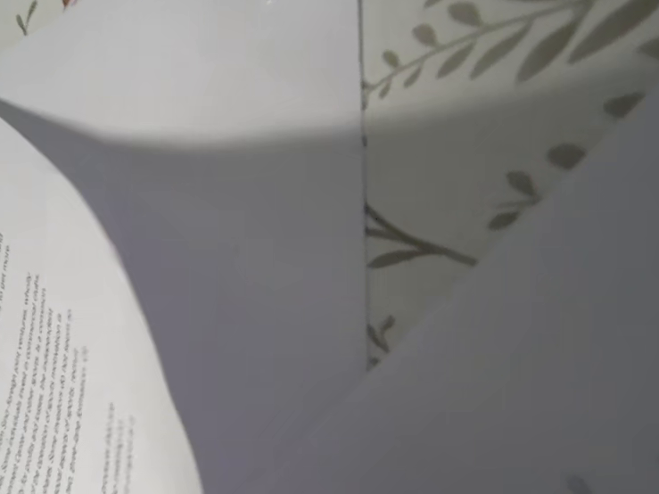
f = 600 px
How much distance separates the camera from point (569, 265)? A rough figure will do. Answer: 0.10m
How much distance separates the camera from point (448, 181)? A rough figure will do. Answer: 0.11m
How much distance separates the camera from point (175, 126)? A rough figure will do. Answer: 0.15m
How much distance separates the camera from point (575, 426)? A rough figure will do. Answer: 0.10m
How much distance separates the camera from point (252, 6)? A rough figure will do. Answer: 0.14m
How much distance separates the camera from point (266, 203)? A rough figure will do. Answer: 0.13m
